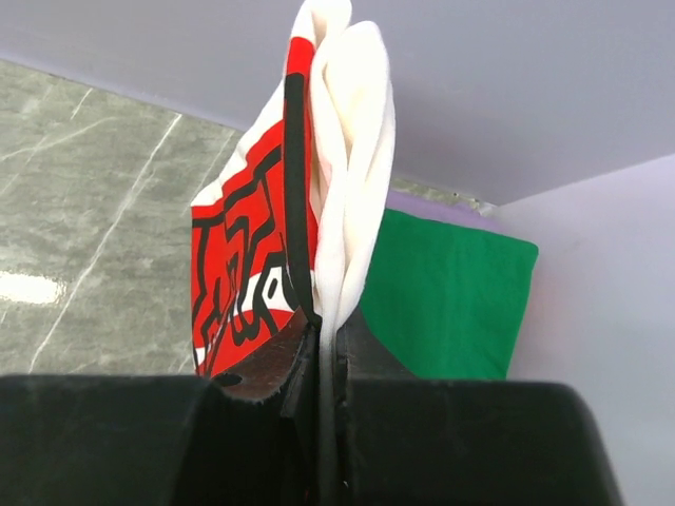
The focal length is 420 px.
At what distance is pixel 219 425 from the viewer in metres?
0.039

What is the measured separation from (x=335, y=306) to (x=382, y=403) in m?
0.082

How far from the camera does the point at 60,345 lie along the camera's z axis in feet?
1.004

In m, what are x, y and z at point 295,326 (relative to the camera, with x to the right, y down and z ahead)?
(-0.013, 0.020, 0.110)

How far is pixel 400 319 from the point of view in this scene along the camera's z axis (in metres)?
0.323

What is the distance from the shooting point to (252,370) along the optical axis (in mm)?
80

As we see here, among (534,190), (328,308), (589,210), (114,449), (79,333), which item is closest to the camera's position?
(114,449)

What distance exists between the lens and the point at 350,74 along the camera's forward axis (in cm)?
13.3

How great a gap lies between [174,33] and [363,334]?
252mm

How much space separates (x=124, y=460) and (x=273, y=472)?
3.4 cm

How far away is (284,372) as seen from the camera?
0.260 ft

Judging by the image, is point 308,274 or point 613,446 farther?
point 613,446

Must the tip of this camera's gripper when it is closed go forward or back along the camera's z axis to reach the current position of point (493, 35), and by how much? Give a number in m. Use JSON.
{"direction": "forward", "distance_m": 0.076}

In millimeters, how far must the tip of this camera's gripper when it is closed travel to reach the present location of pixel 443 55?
180

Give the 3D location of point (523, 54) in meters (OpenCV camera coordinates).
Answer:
(0.103, -0.114, 0.238)

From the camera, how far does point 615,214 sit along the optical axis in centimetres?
35.8

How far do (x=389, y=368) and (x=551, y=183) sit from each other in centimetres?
39.6

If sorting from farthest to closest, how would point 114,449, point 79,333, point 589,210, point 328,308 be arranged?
point 589,210 → point 79,333 → point 328,308 → point 114,449

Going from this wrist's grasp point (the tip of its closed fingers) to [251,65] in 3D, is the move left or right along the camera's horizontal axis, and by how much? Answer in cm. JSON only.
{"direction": "left", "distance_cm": 6.0}

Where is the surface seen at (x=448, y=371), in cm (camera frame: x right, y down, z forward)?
(8.5, 10.0, 34.1)

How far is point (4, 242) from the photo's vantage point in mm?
299

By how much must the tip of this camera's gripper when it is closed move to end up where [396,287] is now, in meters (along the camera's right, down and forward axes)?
(0.044, 0.010, 0.174)

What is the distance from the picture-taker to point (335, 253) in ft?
0.379

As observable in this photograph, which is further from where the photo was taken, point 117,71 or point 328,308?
point 117,71

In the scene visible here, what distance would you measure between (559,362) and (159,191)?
38.7cm

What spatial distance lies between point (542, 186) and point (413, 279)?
0.192m

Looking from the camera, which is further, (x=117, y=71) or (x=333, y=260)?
(x=117, y=71)
